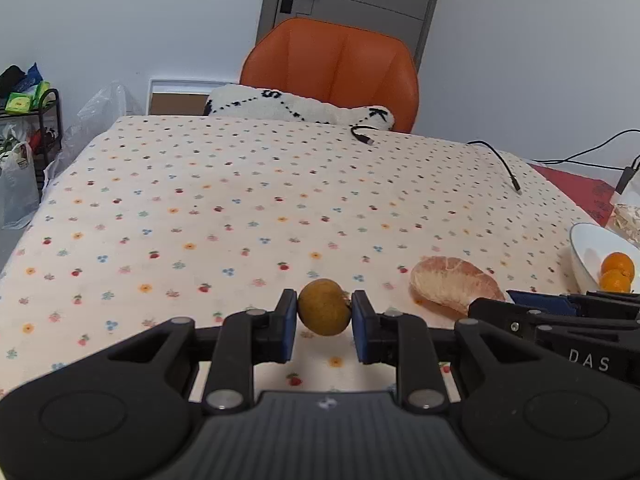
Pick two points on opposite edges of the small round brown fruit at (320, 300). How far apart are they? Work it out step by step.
Actual span ≈ 2.6 cm
Edge pixels: (313, 281), (332, 335)
Span in the image = √((332 - 313)² + (335 - 281)²) = 57 px
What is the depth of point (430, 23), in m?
1.612
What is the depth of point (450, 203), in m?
0.371
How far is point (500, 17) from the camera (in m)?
1.147
